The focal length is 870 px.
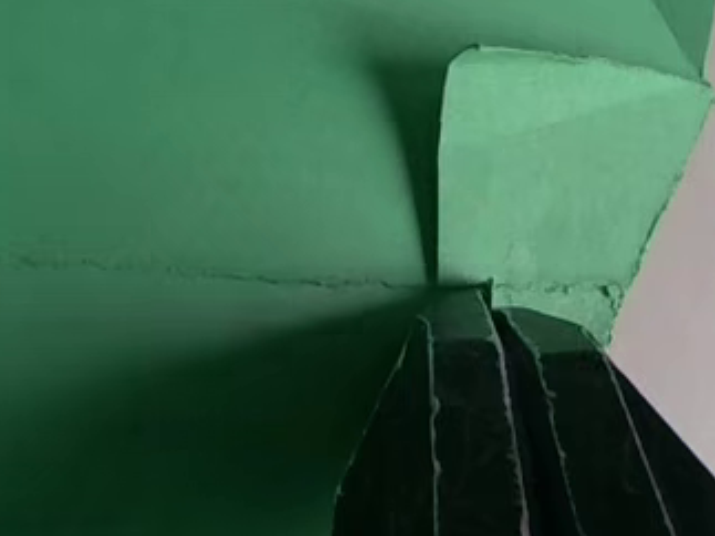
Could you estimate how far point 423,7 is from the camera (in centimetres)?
11.2

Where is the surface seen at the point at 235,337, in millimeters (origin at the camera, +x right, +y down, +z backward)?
(-12, 7, -91)

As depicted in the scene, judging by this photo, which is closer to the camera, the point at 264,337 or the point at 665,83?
the point at 264,337

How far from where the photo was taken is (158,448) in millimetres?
84

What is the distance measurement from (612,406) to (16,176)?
58mm

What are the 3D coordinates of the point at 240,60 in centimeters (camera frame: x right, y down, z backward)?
(-1.3, -2.3, -9.7)

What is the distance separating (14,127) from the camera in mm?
84

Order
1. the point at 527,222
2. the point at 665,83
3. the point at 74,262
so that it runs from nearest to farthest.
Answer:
the point at 74,262 < the point at 527,222 < the point at 665,83

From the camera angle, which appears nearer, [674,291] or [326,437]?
[326,437]

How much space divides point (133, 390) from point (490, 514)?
0.127 feet

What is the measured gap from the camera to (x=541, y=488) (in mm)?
66

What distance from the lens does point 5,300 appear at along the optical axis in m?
0.08

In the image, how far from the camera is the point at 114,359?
0.08 metres

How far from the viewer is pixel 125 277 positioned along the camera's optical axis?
0.284 ft

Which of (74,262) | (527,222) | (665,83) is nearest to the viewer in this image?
(74,262)

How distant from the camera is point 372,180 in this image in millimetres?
102

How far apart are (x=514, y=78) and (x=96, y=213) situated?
0.06 meters

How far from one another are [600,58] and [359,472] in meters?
0.09

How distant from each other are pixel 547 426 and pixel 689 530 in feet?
0.04

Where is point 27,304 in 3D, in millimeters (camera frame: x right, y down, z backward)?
(-30, 3, -82)

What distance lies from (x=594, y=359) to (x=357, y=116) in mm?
41

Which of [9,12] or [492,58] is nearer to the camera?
[9,12]

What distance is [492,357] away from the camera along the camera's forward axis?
0.08m
